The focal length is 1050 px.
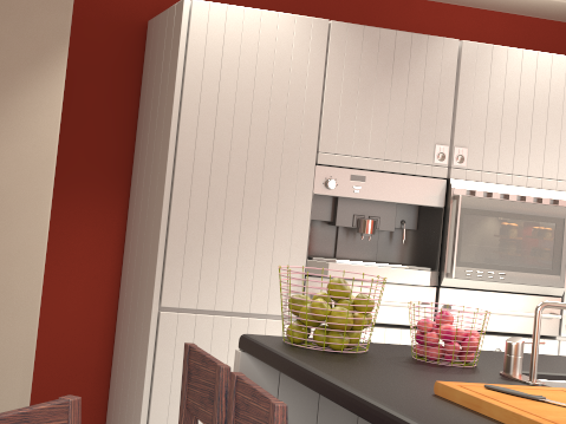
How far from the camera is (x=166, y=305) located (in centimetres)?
431

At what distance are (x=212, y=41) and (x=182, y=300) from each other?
1.08m

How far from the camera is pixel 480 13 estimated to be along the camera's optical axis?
557 cm

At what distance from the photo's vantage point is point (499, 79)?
479 centimetres

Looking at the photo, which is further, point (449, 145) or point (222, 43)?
point (449, 145)

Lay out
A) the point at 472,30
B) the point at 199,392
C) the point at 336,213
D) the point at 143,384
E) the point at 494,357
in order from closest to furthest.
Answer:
the point at 199,392 < the point at 494,357 < the point at 143,384 < the point at 336,213 < the point at 472,30

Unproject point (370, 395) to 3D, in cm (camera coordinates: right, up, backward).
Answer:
(20, -43, -255)

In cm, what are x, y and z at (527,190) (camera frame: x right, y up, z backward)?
(110, 10, -484)

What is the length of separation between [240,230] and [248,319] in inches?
14.7

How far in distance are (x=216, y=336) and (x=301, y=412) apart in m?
1.00

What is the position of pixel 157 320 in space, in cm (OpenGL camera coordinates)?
(-52, -45, -434)

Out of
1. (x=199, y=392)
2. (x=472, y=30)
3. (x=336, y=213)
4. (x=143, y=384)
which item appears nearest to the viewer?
(x=199, y=392)

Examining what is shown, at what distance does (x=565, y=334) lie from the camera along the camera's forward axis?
4.95m

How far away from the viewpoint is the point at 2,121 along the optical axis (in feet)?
14.3

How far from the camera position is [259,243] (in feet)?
14.6

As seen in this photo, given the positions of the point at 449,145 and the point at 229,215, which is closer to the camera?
the point at 229,215

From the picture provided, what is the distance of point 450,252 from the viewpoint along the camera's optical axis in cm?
471

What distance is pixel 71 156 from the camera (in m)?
4.88

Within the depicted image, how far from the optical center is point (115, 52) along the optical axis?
493 centimetres

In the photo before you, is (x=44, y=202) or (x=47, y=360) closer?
(x=44, y=202)

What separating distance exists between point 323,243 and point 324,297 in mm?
1495

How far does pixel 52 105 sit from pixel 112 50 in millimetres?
623

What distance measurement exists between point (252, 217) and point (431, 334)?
4.48 feet
